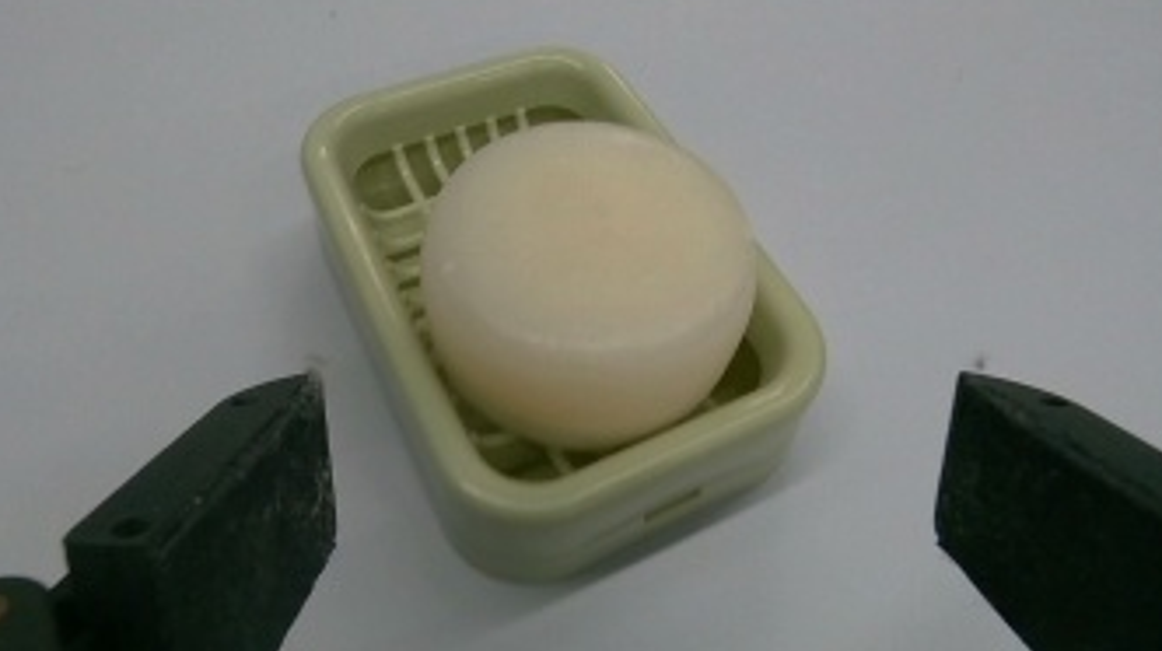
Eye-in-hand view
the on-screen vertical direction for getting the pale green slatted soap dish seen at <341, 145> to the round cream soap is down
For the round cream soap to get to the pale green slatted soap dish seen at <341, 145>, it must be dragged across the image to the left.
